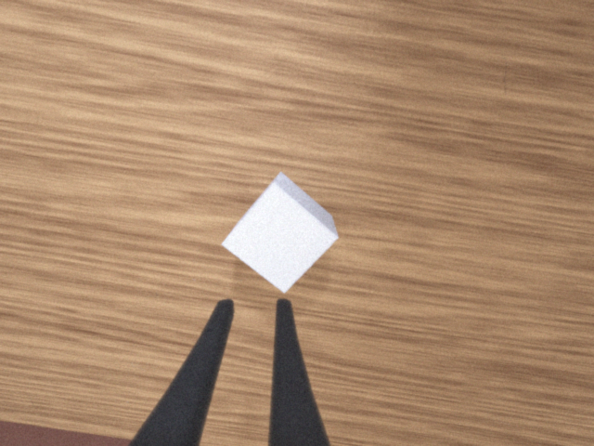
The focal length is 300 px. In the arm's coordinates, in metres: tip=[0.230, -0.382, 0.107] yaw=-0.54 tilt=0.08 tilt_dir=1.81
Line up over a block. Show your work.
Block: at (282, 233)
Going straight down, the gripper lands at: (274, 242)
Error right in the picture ≈ 0.004 m
Error up in the picture ≈ 0.005 m
Picture right, in the arm's axes = (cos(yaw), sin(yaw)) = (cos(-0.54), sin(-0.54)) = (0.858, -0.514)
Picture up, in the arm's axes = (-sin(yaw), cos(yaw)) = (0.514, 0.858)
Move = error right * picture right + error up * picture up = 0.004 * (0.858, -0.514) + 0.005 * (0.514, 0.858) = (0.006, 0.002) m
New position = tip + move = (0.230, -0.382) + (0.006, 0.002) = (0.236, -0.380) m
Length of the move = sqrt(0.006^2 + 0.002^2) = 0.006 m
Lined up to begin with (within 0.02 m)? 0.006 < 0.02, so yes
